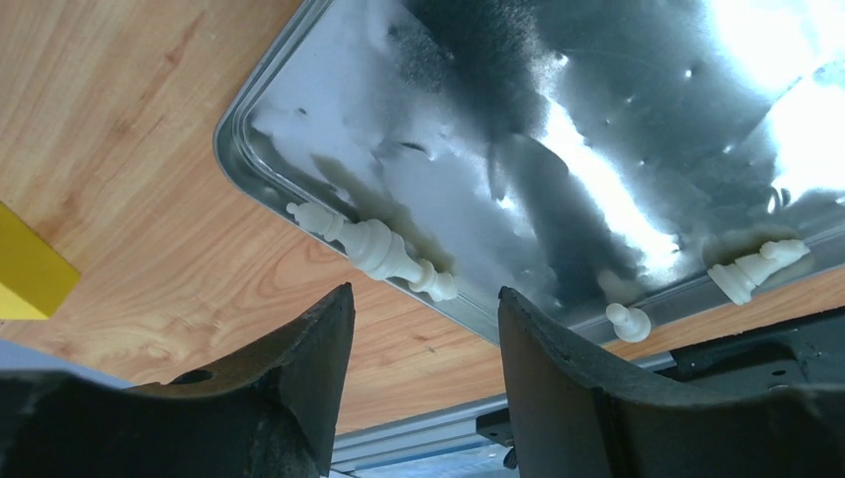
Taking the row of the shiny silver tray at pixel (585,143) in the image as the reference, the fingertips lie below it.
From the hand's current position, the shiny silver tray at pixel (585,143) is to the right.
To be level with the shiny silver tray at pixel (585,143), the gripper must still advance 3 cm.
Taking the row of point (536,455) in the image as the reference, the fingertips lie above it.
